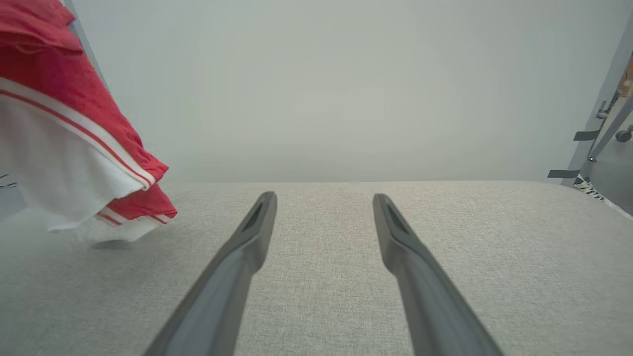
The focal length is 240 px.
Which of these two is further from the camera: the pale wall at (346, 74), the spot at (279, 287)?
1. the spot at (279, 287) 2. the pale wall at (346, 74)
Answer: 2
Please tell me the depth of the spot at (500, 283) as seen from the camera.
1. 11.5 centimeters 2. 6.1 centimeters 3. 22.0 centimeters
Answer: 3
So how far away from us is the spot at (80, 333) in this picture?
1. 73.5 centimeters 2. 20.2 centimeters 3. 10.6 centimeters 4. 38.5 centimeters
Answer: 2
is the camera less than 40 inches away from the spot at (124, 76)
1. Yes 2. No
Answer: 1
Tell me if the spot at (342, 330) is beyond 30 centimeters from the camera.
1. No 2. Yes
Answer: 1
